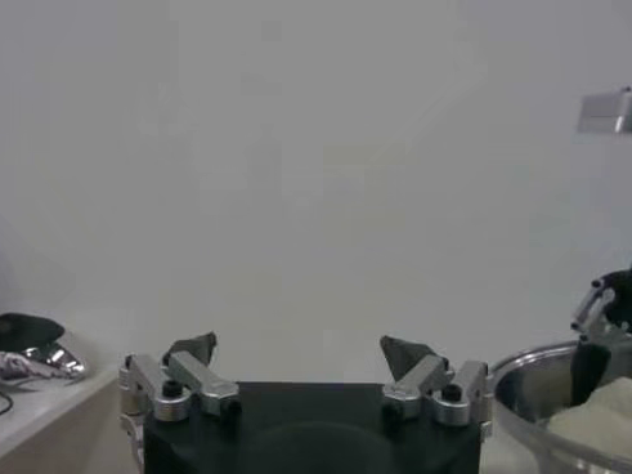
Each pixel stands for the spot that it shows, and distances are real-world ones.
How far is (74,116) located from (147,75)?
147 millimetres

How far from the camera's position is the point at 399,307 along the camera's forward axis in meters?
0.67

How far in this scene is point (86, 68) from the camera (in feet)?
2.27

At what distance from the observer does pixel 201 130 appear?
68.4 cm

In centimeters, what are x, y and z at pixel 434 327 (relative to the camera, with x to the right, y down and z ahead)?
(18.2, 14.1, 67.3)

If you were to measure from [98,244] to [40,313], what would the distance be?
164 mm

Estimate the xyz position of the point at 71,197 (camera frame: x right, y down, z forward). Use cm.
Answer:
(-42.1, -6.7, 69.5)

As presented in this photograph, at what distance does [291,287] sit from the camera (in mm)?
680

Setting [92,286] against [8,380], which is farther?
[92,286]

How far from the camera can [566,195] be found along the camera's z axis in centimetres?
66.4

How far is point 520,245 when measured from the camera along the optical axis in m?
0.67

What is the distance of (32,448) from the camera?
701 millimetres

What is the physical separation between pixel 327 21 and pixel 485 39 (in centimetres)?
24.4

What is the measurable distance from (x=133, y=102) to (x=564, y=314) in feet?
2.51

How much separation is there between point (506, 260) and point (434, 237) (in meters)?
0.11

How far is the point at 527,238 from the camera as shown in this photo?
66.7 centimetres

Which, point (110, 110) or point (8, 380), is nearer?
point (8, 380)

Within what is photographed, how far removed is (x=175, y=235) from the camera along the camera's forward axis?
688mm

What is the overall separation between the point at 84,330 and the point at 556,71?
86.2cm

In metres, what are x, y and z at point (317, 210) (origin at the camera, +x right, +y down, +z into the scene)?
(0.001, -0.042, 0.678)

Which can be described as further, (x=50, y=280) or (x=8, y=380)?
(x=50, y=280)
